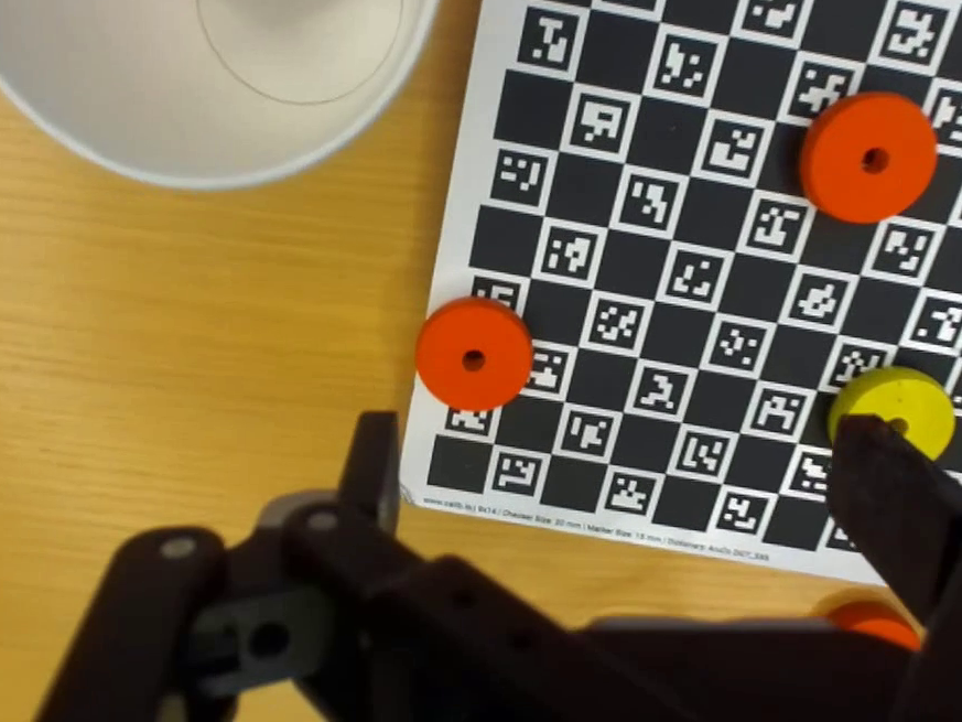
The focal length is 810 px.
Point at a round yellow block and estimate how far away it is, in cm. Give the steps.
Position in the image: (889, 392)
Endpoints: (836, 398), (954, 420)
Span in pixels = √((954 − 836)² + (420 − 398)²) = 120 px
Real span ≈ 3.6 cm
Distance from the camera = focal length × real span / span in pixels = 810 × 3.6 / 120 = 24.3 cm
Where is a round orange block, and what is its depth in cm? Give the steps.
Position in the image: (871, 141)
Endpoints: (801, 158), (936, 158)
Span in pixels = 936 − 801 = 135 px
Real span ≈ 3.7 cm
Distance from the camera = focal length × real span / span in pixels = 810 × 3.7 / 135 = 22.2 cm
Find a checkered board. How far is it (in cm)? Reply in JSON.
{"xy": [674, 40], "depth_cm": 22.9}
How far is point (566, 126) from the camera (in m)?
0.238
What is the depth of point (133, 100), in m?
0.177
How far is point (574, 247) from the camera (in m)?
0.250
